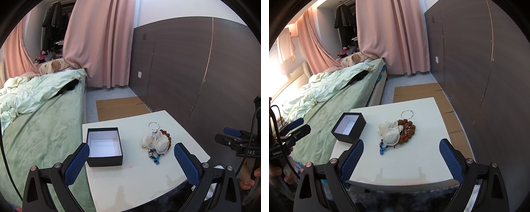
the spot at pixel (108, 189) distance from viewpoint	0.20 meters
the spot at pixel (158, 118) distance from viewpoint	0.49 meters
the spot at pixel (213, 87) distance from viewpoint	0.52 meters
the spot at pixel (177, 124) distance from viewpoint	0.45 meters
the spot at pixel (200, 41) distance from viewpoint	0.51 meters
